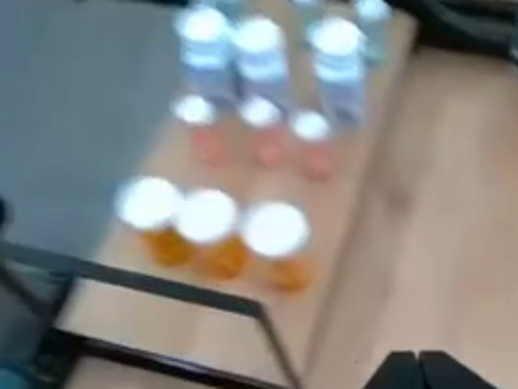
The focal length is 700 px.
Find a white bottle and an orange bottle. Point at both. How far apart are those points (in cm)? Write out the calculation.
White bottle: at (341, 69), depth: about 58.2 cm
Orange bottle: at (208, 216), depth: about 51.3 cm
Difference in the image plane: about 16.1 cm
Depth difference = 58.2 - 51.3 = 6.9 cm
Distance = sqrt(difference in the image plane^2 + depth difference^2) = sqrt(16.1^2 + 6.9^2) = 17.5 cm
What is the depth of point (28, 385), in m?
0.56
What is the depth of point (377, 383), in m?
0.09
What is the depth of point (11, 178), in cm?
176.9
